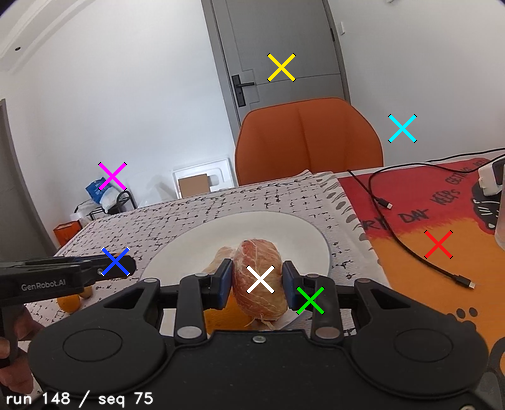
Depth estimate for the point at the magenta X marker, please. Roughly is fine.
1782mm
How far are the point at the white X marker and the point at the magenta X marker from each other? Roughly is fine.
2139mm
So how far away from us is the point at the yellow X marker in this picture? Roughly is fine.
1397mm
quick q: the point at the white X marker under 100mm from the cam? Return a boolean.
False
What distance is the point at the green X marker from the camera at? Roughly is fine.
90mm
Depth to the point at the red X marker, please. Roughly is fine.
227mm
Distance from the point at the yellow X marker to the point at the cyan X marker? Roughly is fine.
923mm
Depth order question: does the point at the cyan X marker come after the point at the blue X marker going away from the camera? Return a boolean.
True
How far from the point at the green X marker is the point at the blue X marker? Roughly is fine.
142mm
